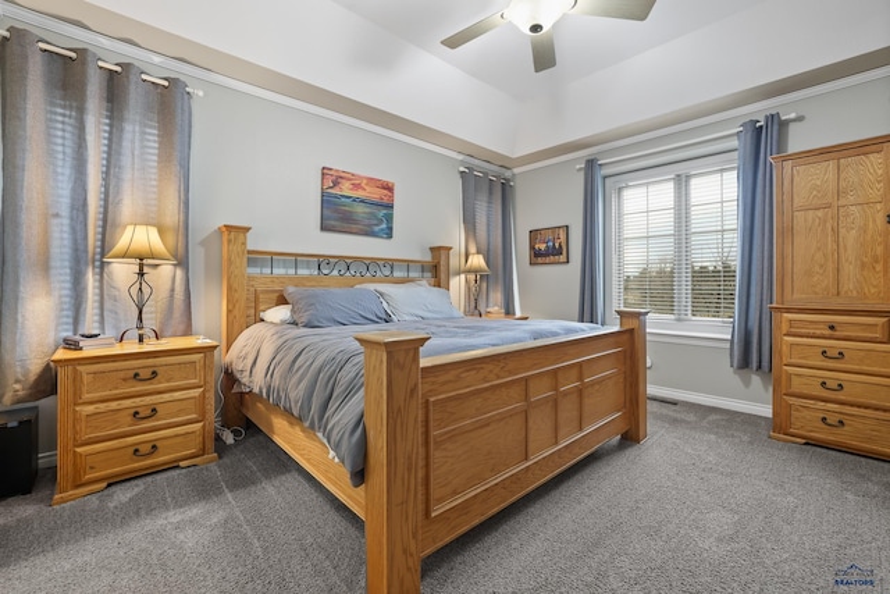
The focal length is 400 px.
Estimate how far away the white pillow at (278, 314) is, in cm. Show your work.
Edge pixels: (259, 316), (291, 313)
Physical size ≈ 22.7 cm
Size in the image = √((291 - 259)² + (316 - 313)²) = 32 px
Distance from the camera = focal length × physical size / size in the image = 400 × 22.7 / 32 = 283.8 cm
